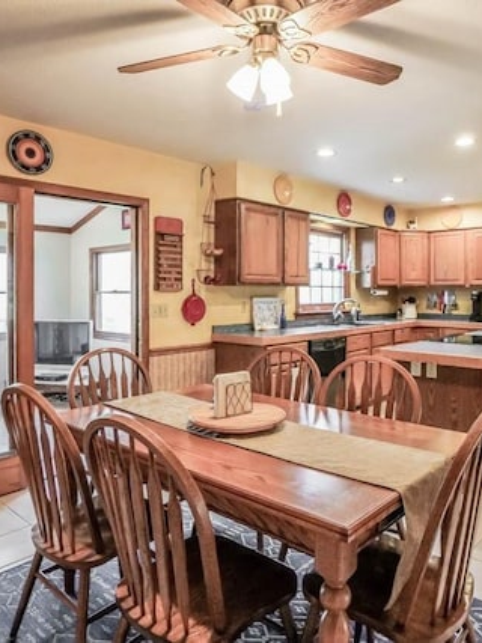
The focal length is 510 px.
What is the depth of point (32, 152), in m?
3.234
